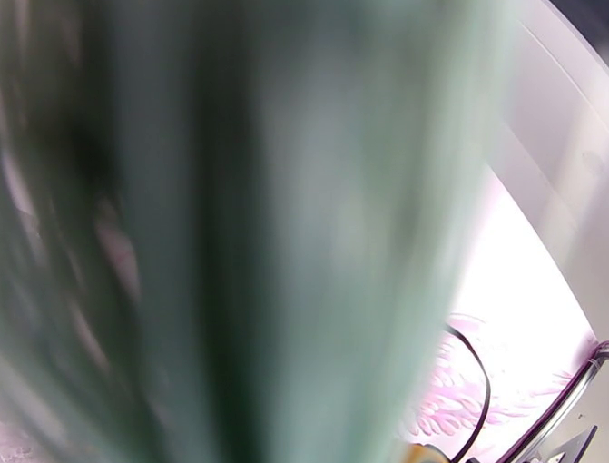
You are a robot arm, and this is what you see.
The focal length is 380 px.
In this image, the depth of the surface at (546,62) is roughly 34.6in.
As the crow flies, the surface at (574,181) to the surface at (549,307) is 19.4in.
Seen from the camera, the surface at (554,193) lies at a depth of 32.8in.
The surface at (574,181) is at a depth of 34.1in.
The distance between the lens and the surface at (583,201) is 33.9in.
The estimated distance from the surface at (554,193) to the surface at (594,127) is 15.7in.
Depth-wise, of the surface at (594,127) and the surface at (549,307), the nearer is the surface at (549,307).
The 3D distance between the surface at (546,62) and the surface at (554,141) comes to 10.5in.
